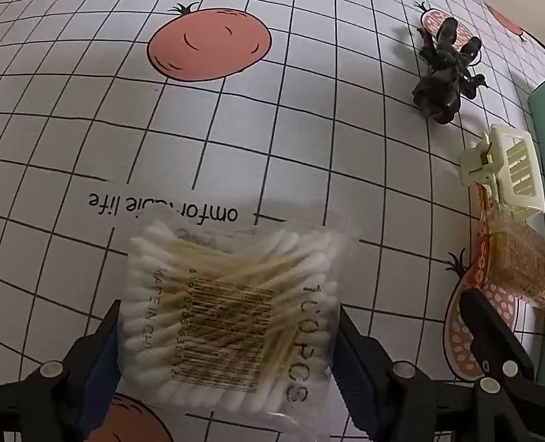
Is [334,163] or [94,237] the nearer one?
[94,237]

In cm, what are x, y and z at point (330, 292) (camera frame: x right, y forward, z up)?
(1.9, 10.2, -2.3)

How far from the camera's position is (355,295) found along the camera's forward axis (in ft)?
0.44

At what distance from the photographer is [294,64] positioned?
16.2 centimetres

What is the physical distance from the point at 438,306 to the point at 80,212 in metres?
0.17

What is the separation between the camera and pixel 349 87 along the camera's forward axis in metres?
0.16

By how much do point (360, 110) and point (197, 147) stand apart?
8.7cm

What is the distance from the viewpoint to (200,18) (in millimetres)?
163

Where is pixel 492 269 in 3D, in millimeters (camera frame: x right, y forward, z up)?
(104, 123, -22)

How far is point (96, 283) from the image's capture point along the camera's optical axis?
0.380ft

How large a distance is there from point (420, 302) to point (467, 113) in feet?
0.43

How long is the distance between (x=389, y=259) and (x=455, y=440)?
0.09 meters

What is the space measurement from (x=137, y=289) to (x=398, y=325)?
110mm

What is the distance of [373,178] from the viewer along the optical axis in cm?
15.0

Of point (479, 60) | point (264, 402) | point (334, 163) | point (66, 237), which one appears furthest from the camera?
point (479, 60)

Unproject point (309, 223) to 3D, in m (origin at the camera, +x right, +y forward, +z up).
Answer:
(0.016, 0.138, -0.001)

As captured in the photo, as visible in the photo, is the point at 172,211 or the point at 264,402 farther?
the point at 172,211

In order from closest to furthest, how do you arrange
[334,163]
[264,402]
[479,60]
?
[264,402] → [334,163] → [479,60]

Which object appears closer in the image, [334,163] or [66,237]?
[66,237]

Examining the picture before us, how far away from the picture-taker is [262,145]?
0.473ft

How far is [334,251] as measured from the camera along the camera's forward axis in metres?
0.11

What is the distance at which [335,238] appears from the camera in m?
0.11

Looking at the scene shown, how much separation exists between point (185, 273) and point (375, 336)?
8.7 centimetres
